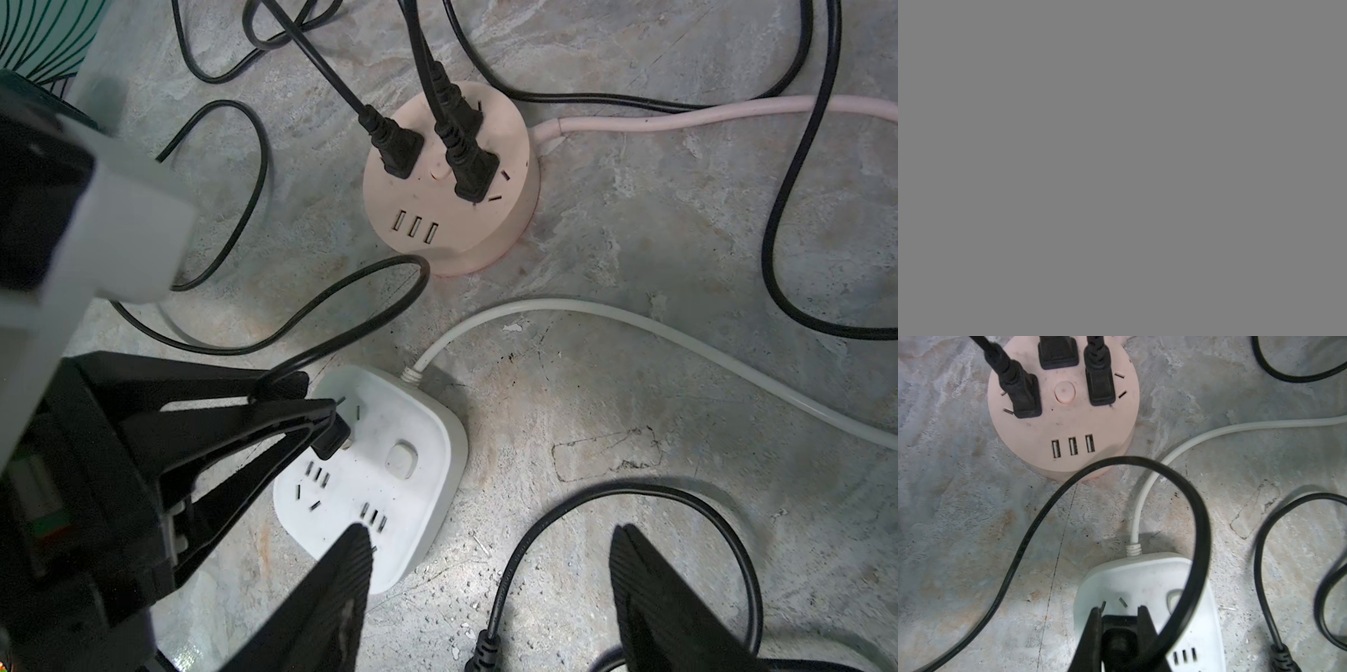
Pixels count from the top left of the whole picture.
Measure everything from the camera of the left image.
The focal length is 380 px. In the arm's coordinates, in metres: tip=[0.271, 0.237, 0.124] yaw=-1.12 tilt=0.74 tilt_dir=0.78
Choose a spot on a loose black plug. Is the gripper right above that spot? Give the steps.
Loose black plug: at (482, 648)
Where the gripper would land: (549, 482)
Offset right in the image ≈ -0.033 m
Offset up in the image ≈ -0.071 m
Image right, in the arm's axes = (cos(yaw), sin(yaw)) = (cos(-1.12), sin(-1.12)) = (0.436, -0.900)
Image up, in the arm's axes = (-sin(yaw), cos(yaw)) = (0.900, 0.436)
Move = offset right × image right + offset up × image up = -0.033 × (0.436, -0.900) + (-0.071) × (0.900, 0.436) = (-0.078, -0.001) m
Goal = tip + move = (0.271, 0.237) + (-0.078, -0.001) = (0.193, 0.236) m
Distance to move = √((-0.078)² + (-0.001)²) = 0.078 m
Lined up (within 0.02 m)? 0.078 ≥ 0.02, so no
